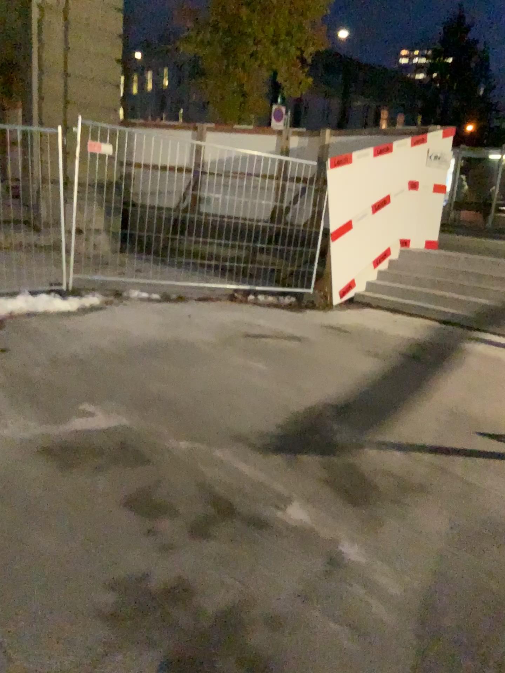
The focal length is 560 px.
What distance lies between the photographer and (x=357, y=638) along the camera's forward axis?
1904mm

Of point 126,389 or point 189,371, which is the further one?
point 189,371

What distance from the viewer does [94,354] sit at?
15.1 ft

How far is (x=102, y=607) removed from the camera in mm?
1998

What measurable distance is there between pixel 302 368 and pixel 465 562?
245cm

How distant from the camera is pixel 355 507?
271cm

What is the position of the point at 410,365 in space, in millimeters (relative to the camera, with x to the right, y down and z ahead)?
(1406, 322, 4988)

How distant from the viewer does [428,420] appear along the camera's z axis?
12.6 ft

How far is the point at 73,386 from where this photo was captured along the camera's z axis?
4.03 meters

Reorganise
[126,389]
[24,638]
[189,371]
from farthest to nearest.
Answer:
1. [189,371]
2. [126,389]
3. [24,638]

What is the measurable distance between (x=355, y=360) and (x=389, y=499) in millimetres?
2237

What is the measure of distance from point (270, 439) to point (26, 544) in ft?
5.04

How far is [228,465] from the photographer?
3.07 metres

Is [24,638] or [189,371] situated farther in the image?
[189,371]

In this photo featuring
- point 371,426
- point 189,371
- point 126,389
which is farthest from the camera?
point 189,371

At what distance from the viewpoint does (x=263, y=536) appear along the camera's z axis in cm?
245

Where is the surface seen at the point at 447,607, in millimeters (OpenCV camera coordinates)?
(725, 1032, 2088)

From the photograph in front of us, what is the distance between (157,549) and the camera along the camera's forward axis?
91.3 inches

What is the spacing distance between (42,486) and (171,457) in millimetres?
688

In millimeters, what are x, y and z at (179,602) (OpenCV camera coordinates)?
(-264, 990, 2043)

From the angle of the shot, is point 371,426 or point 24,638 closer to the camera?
point 24,638

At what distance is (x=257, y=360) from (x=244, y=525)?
2327 mm

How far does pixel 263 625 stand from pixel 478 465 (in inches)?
71.1
